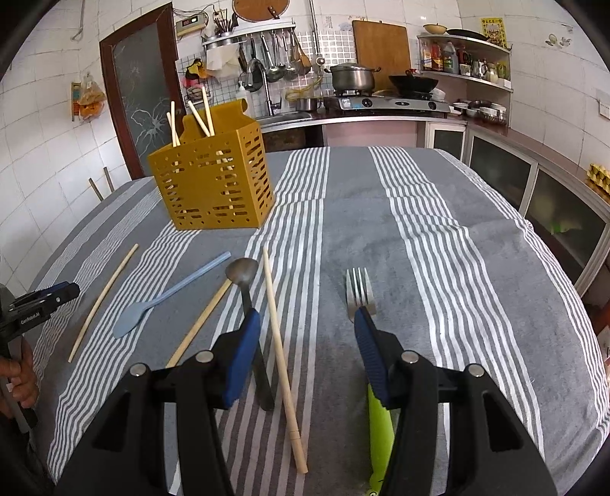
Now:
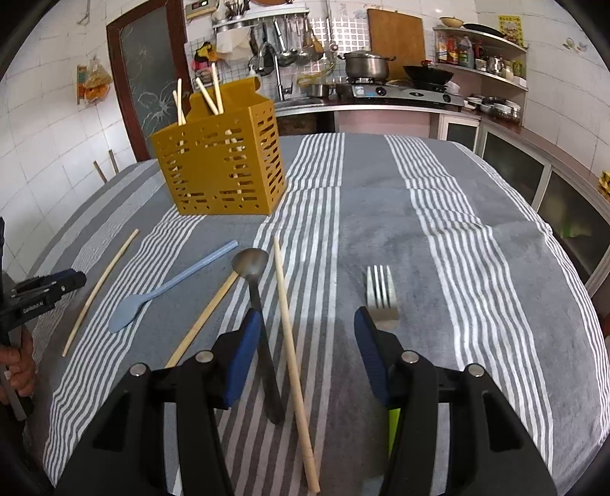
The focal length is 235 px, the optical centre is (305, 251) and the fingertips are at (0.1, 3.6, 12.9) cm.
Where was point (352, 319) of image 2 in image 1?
[340, 319]
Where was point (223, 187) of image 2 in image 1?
[216, 203]
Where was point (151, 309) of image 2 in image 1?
[153, 315]
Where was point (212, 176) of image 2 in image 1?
[205, 194]
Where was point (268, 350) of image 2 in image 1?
[258, 346]
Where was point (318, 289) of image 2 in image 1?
[303, 291]
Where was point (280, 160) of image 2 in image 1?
[268, 176]
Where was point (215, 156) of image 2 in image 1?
[207, 175]
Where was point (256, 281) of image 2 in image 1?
[247, 286]
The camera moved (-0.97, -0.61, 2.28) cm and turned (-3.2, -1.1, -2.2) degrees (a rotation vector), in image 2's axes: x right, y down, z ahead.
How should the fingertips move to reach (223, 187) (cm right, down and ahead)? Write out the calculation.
In image 1: (216, 203)
Lens distortion: small
Corrected for the turn = (216, 203) rotated by (3.2, 1.1, 2.2) degrees = (222, 186)
Shift in x = 222 - 223 = -1 px, too small to triangulate
Depth by eye ≈ 26.1 cm
Right of the camera ≈ -9.7 cm
Down from the camera ≈ -7.6 cm
Offset = (right, down, depth) - fingertips = (-9.7, -7.6, 26.1) - (0.1, 3.6, 12.9) = (-9.8, -11.2, 13.2) cm
Would the fingertips close on that exact spot? no
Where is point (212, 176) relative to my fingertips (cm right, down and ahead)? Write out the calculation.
In image 1: (205, 194)
Lens distortion: small
Corrected for the turn = (205, 194) rotated by (3.2, 1.1, 2.2) degrees = (211, 177)
Shift in x = 211 - 212 = -1 px, too small to triangulate
Depth by eye ≈ 25.4 cm
Right of the camera ≈ -11.0 cm
Down from the camera ≈ -8.8 cm
Offset = (right, down, depth) - fingertips = (-11.0, -8.8, 25.4) - (0.1, 3.6, 12.9) = (-11.1, -12.4, 12.5) cm
Would the fingertips close on that exact spot? no
